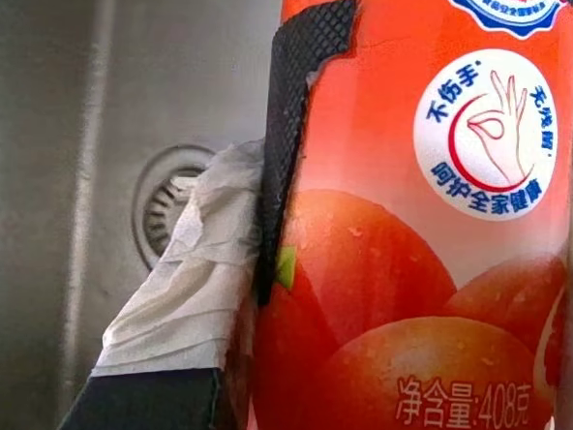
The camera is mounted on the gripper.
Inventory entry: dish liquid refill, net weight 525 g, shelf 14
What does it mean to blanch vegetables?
Boil briefly, then cool in ice water

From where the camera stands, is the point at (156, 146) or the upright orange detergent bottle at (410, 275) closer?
The upright orange detergent bottle at (410, 275)

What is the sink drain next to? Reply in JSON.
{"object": "sink drain", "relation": "next to", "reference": "white wrapped gripper finger"}

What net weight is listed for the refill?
The listed net weight is 525 g.

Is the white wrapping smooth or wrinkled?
The white wrapping is wrinkled.

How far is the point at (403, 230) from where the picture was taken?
9.6 cm

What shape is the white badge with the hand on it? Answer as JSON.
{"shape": "round"}

